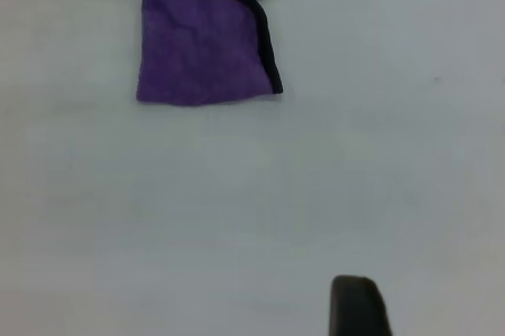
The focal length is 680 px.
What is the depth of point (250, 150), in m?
0.532
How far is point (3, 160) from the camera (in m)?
0.524
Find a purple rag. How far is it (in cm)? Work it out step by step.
Location: (208, 53)
Edges: (143, 35), (270, 39)
Size in the image = √((270 - 143)² + (39 - 35)²) = 127 px
Physical size ≈ 10.6 cm
Depth = focal length × physical size / size in the image = 680 × 10.6 / 127 = 56.8 cm
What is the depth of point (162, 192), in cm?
51.3
